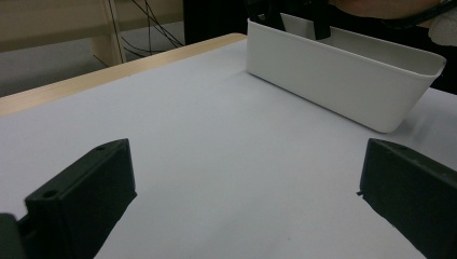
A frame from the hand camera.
depth at the white bin = 30.8 cm
longest side of the white bin = 25.6 cm
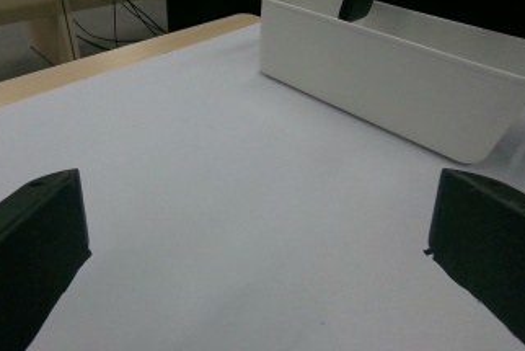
depth at the white bin = 30.7 cm
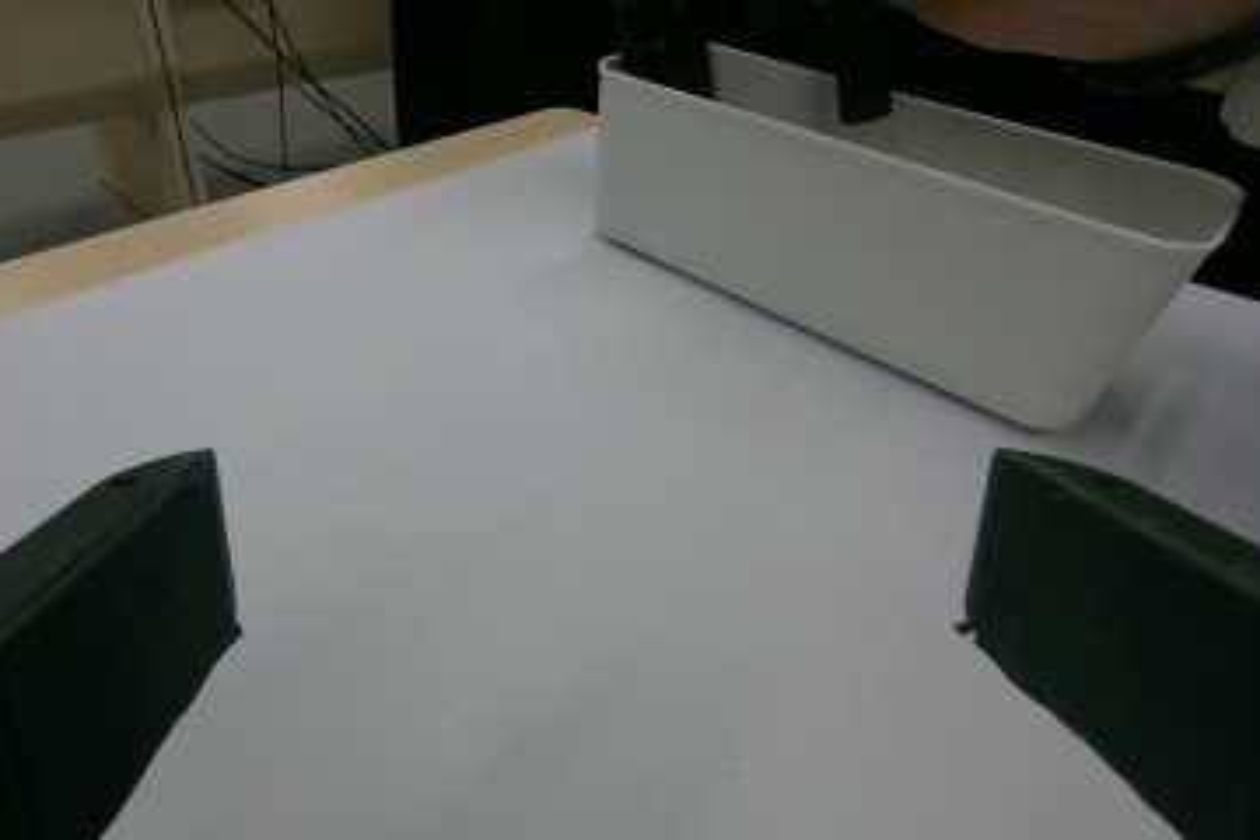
depth at the white bin = 30.8 cm
